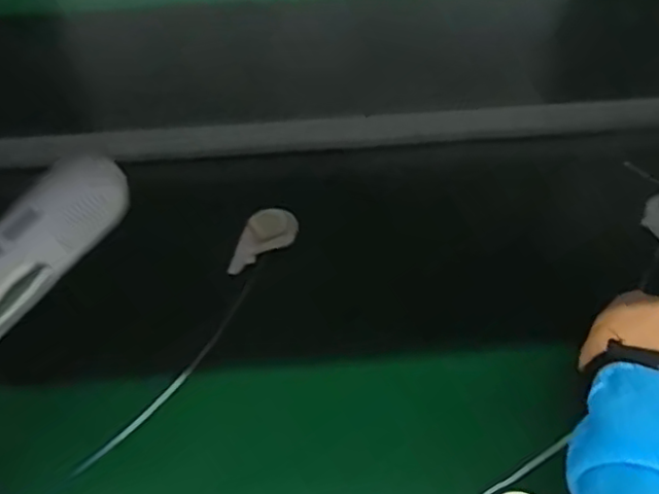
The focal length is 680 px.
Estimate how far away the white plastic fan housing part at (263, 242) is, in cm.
61.4
